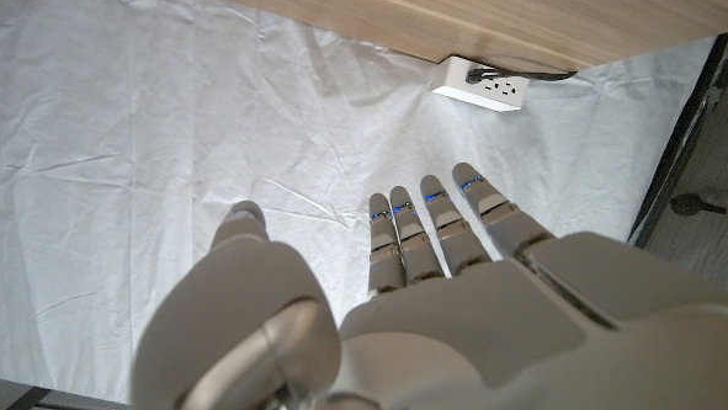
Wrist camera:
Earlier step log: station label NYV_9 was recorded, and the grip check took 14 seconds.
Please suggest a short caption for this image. Robot hand above a white cloth
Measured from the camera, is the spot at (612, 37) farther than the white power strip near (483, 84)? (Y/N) N
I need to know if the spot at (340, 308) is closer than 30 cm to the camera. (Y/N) N
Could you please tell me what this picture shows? A grey robotic hand is held over a white cloth, with a white power strip beside a wooden panel.
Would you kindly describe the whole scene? A grey robotic hand with its fingers extended reaches over a wrinkled white cloth. Near the top, a white power strip with dark cables plugged in sits against a light wood-grain panel. Dark edges are visible along the right side and at the bottom left corner.
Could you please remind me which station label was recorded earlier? The recorded station label was NYV_9.
